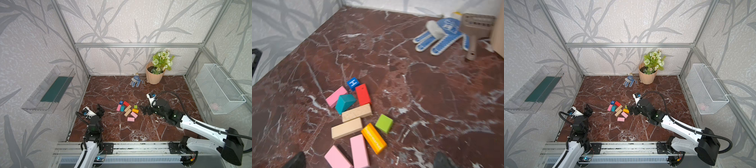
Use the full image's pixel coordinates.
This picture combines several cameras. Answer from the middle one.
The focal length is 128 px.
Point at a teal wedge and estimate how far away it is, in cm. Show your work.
Location: (344, 102)
Endpoints: (336, 109), (352, 94)
Size in pixels = √((352 - 336)² + (109 - 94)²) = 22 px
Actual size ≈ 5.8 cm
Depth = focal length × actual size / size in pixels = 128 × 5.8 / 22 = 33.7 cm
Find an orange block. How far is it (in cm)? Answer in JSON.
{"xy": [373, 138], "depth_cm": 27.9}
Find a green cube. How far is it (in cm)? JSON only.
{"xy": [384, 123], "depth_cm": 29.3}
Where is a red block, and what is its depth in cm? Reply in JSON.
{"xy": [363, 94], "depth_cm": 34.9}
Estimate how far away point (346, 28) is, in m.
0.581
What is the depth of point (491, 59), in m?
0.331
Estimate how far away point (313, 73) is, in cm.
46.3
